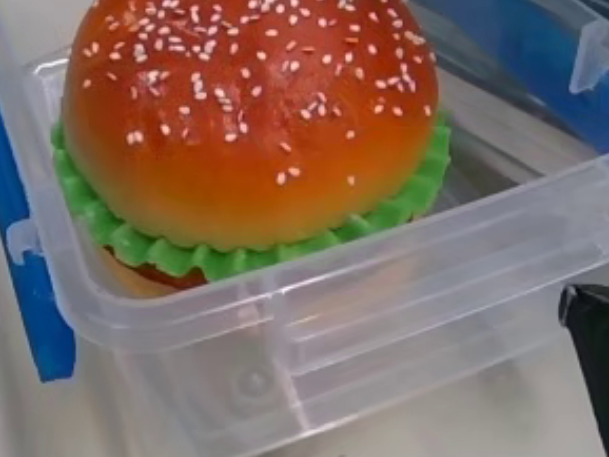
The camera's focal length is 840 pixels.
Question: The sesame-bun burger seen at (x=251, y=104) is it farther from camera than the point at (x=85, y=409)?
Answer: no

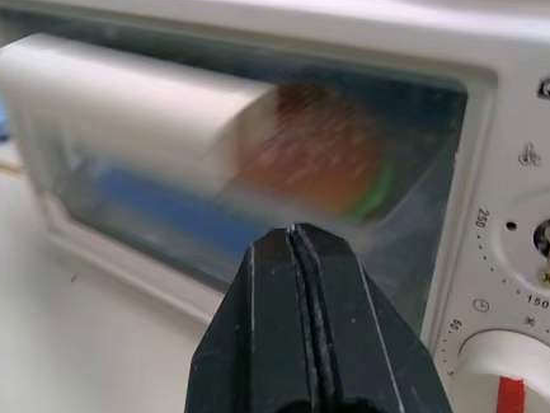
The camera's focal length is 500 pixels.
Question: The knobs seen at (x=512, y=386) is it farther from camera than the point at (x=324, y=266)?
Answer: yes

